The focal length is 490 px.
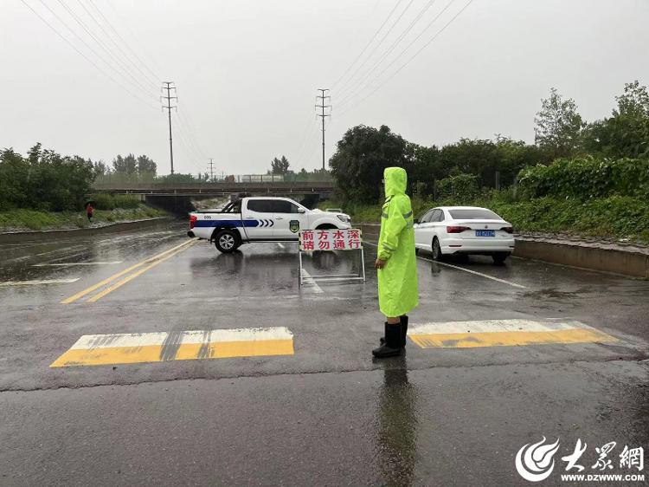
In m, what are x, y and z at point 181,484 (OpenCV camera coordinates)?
(-0.79, 1.33, 2.72)

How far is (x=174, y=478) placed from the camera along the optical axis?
277 centimetres

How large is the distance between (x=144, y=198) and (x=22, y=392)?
67.0 metres

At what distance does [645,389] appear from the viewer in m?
3.98

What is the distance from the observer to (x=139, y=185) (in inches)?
2489

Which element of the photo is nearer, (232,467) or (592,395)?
(232,467)

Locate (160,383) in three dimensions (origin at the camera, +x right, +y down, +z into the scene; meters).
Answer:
(-1.40, 1.19, 4.18)

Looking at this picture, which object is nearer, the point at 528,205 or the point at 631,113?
the point at 528,205

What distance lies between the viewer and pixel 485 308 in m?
7.05

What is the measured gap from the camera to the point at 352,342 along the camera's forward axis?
17.6 feet

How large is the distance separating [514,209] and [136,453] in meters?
16.9

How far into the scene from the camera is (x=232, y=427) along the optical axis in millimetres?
3365

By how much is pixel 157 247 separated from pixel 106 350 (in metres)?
14.0

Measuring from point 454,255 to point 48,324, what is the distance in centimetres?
971

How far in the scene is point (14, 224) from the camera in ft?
85.1

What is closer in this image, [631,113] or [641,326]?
[641,326]

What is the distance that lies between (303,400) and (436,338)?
219cm

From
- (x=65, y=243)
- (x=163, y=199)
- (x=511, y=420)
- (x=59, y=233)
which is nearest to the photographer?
(x=511, y=420)

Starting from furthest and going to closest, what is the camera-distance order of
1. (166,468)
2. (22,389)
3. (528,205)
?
(528,205)
(22,389)
(166,468)

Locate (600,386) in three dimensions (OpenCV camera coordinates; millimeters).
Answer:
(2277, 1180, 4043)

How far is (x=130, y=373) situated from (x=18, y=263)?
444 inches

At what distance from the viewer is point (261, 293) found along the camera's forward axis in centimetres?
838

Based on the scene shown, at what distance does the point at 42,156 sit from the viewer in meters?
34.1
